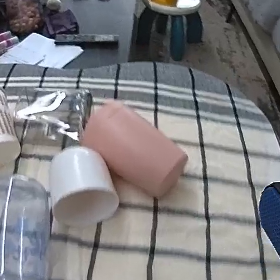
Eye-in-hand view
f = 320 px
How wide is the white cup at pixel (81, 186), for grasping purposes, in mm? Close to 64 millimetres.
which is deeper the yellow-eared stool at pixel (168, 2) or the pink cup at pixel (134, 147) The more distant is the yellow-eared stool.
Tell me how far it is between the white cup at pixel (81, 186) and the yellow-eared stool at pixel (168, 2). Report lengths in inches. Best guess: 46.9 inches.
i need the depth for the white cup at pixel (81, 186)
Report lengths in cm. 28.9 centimetres or so.
